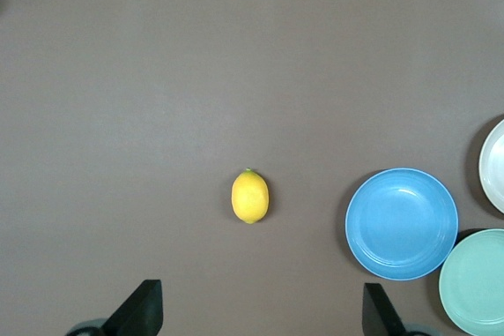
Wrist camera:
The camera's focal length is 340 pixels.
The plate at (402,217) lands on which side, left or right, if the image is flipped top-to-bottom?
(A) right
(B) left
A
If a label said the lemon is longer than the plate at (402,217), would the label be inaccurate?
(A) no
(B) yes
B
